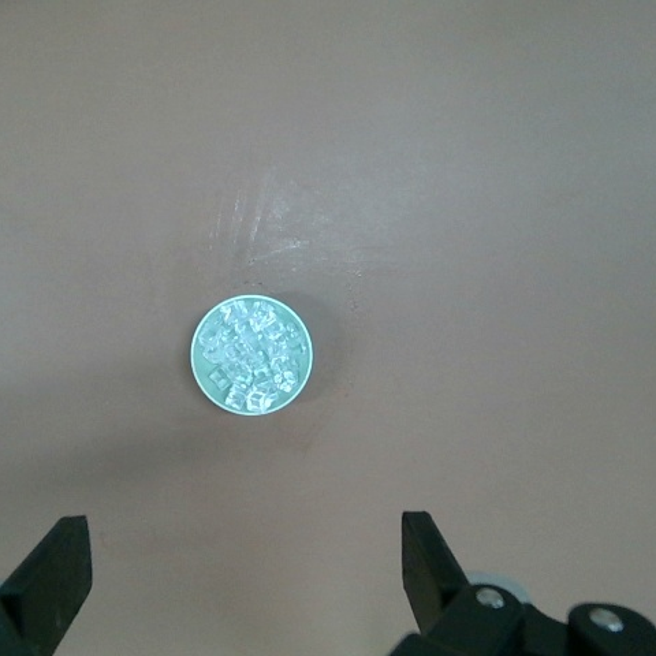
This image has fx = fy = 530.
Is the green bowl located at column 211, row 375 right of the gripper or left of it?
left
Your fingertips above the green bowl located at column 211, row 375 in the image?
no
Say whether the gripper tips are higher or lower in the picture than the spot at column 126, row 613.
higher
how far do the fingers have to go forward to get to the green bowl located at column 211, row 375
43.0 centimeters
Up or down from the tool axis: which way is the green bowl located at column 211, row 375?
down
